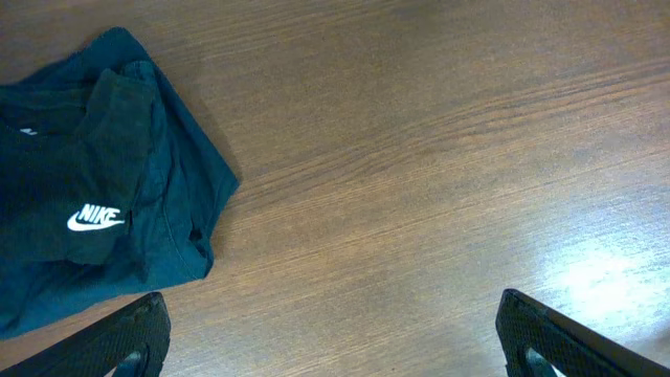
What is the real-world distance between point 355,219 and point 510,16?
0.291m

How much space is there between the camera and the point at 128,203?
11.87 inches

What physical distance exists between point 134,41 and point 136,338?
37.1cm

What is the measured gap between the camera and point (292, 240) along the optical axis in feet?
1.154

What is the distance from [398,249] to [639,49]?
0.358 meters

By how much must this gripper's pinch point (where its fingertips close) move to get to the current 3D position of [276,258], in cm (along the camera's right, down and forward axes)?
(-6.0, 3.7, 25.4)

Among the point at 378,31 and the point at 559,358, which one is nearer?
the point at 559,358

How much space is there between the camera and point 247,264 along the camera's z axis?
348mm

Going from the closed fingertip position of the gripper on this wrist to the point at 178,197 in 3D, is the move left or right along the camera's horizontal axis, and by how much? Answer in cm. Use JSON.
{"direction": "left", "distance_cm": 14.3}

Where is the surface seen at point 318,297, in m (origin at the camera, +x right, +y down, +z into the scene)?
(-0.017, 0.111, 0.346)

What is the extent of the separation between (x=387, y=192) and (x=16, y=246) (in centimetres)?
33.0

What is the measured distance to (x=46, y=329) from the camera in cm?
33.7

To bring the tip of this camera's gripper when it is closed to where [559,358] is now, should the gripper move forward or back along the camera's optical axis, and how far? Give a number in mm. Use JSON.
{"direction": "back", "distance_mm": 24}

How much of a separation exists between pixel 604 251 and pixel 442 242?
6.89 inches

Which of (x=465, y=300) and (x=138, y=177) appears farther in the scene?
(x=465, y=300)

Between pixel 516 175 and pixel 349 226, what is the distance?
0.189 meters

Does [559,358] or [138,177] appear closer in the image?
[559,358]

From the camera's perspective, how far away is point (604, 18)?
38.6 centimetres

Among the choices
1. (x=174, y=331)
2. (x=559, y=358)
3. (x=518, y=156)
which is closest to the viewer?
(x=559, y=358)

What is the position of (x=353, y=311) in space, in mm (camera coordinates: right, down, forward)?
(18, 124, 346)

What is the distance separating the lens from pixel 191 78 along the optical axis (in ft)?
1.206

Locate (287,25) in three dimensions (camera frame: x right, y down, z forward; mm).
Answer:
(-54, -182, 376)

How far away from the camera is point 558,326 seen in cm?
7.1

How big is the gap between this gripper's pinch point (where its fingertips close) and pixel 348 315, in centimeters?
26.8

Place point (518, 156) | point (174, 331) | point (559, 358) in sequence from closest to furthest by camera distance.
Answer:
point (559, 358), point (174, 331), point (518, 156)

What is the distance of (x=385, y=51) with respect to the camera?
376mm

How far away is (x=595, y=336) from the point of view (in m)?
0.067
